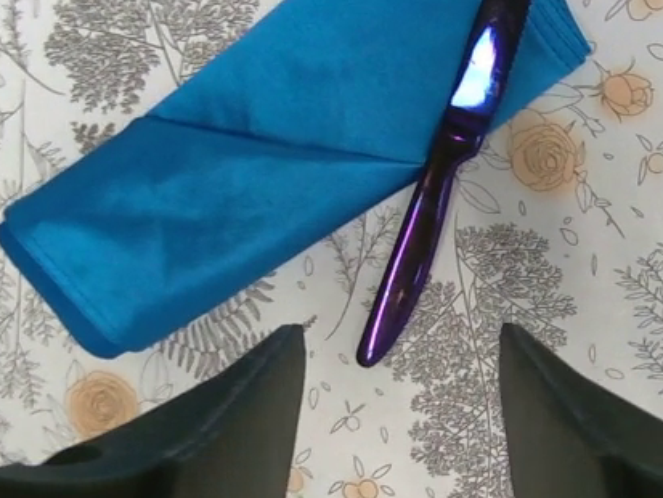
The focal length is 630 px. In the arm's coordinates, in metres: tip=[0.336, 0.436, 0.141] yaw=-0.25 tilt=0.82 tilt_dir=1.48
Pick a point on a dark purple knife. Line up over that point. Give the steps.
Dark purple knife: at (496, 29)
Spot straight below the gripper: (454, 285)
Gap right in the image ≈ 0.017 m
Gap up in the image ≈ 0.099 m
Image right, in the arm's axes = (cos(yaw), sin(yaw)) = (cos(-0.25), sin(-0.25)) = (0.969, -0.247)
Image up, in the arm's axes = (-sin(yaw), cos(yaw)) = (0.247, 0.969)
Move = gap right * image right + gap up * image up = 0.017 * (0.969, -0.247) + 0.099 * (0.247, 0.969) = (0.041, 0.092) m
Target = tip + move = (0.336, 0.436) + (0.041, 0.092) = (0.377, 0.528) m
Distance to move = sqrt(0.041^2 + 0.092^2) = 0.101 m
Lined up to begin with (within 0.02 m)? 0.101 >= 0.02, so no
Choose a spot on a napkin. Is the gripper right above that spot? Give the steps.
Napkin: at (307, 122)
Spot straight below the gripper: (454, 285)
Gap right in the image ≈ -0.060 m
Gap up in the image ≈ 0.067 m
Image right, in the arm's axes = (cos(yaw), sin(yaw)) = (cos(-0.25), sin(-0.25)) = (0.969, -0.247)
Image up, in the arm's axes = (-sin(yaw), cos(yaw)) = (0.247, 0.969)
Move = gap right * image right + gap up * image up = -0.060 * (0.969, -0.247) + 0.067 * (0.247, 0.969) = (-0.042, 0.080) m
Target = tip + move = (0.336, 0.436) + (-0.042, 0.080) = (0.294, 0.516) m
Distance to move = sqrt((-0.042)^2 + 0.080^2) = 0.090 m
Lined up (within 0.02 m)? 0.090 >= 0.02, so no
